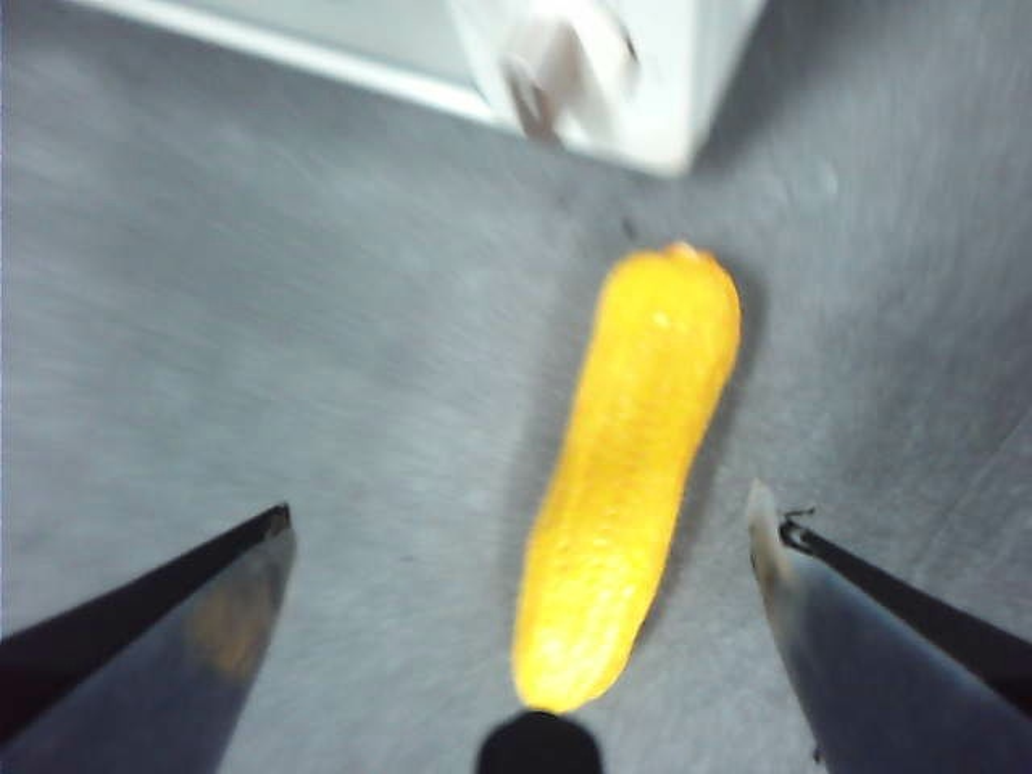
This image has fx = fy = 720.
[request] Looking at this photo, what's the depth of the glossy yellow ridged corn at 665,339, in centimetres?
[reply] Somewhere near 19.5 centimetres.
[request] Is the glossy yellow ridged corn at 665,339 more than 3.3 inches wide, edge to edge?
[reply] Nope
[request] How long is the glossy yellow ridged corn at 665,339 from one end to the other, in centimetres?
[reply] I'd put the glossy yellow ridged corn at 665,339 at 13.1 centimetres.
